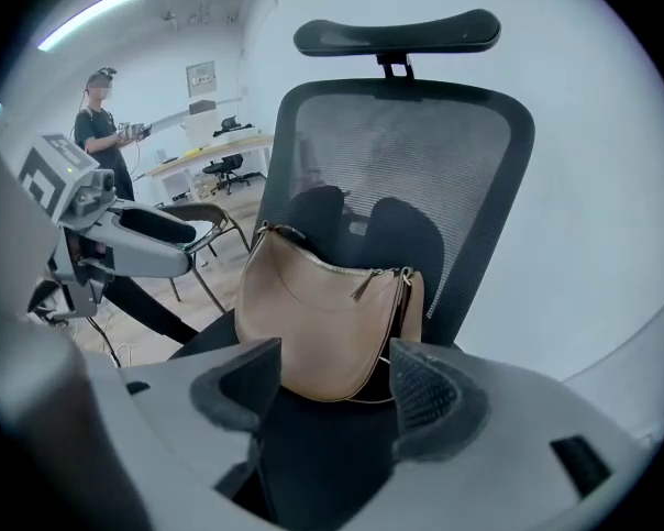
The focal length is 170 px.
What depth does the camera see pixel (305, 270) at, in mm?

269 millimeters

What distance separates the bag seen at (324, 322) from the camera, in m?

0.233 meters

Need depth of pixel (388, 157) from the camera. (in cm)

23.4 centimeters

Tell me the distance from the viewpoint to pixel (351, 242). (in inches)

10.6 inches

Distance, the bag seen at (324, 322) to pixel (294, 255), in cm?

12.2 centimeters

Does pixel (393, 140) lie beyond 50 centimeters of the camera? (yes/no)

no

